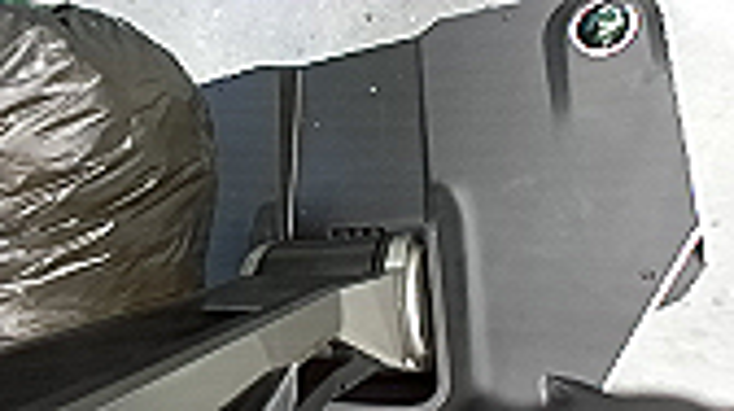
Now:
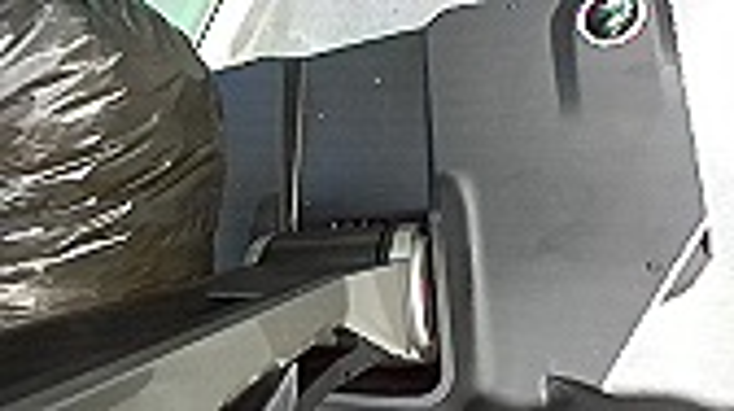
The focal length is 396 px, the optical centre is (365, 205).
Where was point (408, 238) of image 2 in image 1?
[404, 247]
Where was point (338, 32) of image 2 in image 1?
[334, 41]
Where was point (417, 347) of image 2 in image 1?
[412, 357]
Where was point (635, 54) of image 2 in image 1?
[626, 64]
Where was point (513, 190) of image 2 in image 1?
[507, 198]
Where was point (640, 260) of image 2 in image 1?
[635, 268]
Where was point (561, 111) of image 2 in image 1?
[553, 120]
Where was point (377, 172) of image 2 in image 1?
[373, 181]
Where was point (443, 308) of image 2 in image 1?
[439, 317]
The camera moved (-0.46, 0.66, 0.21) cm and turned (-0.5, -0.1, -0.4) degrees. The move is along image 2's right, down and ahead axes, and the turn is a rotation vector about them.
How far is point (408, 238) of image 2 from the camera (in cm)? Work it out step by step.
Same point in image 1: (404, 247)
Lens distortion: small
With the camera's turn undone = (404, 247) rotated by (0.5, 0.1, 0.4) degrees = (404, 244)
Parallax in y = 244 − 238 = 6 px, too small to triangulate
Depth by eye ≈ 35.2 cm
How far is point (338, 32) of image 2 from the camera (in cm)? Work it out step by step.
Same point in image 1: (334, 41)
Lens distortion: small
With the camera's turn undone = (334, 41) rotated by (0.5, 0.1, 0.4) degrees = (336, 37)
Parallax in y = 37 − 32 = 5 px, too small to triangulate
Depth by eye ≈ 71.3 cm
